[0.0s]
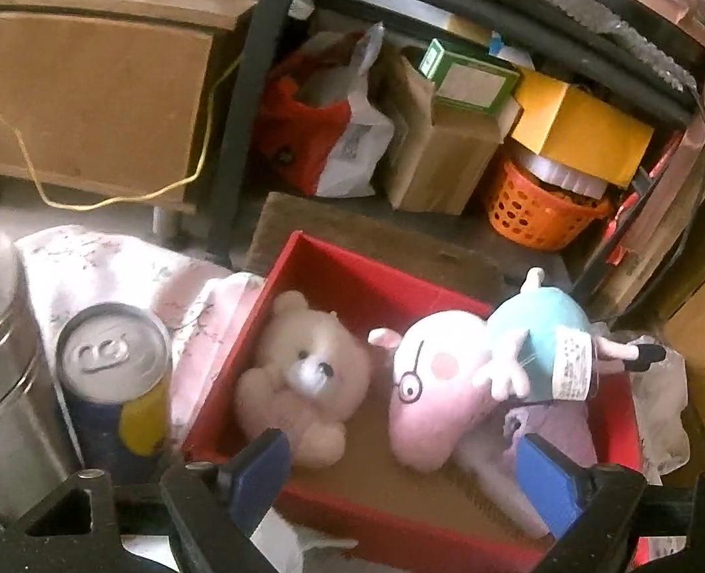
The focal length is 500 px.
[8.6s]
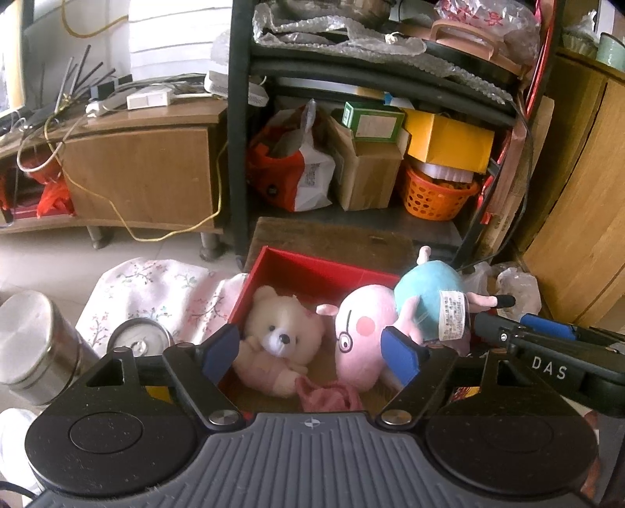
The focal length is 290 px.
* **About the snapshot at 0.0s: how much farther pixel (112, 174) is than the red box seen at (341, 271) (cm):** 24.4
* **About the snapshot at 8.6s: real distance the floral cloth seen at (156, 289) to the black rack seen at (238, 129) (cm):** 30.9
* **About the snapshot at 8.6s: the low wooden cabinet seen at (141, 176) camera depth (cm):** 52.2
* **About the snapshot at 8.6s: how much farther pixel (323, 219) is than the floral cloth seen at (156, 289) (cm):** 34.2
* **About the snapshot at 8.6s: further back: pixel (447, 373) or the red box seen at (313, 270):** red box seen at (313, 270)
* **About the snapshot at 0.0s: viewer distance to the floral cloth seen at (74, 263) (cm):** 34.2
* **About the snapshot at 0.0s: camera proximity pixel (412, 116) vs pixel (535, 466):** pixel (535, 466)
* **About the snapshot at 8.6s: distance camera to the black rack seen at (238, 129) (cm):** 46.6
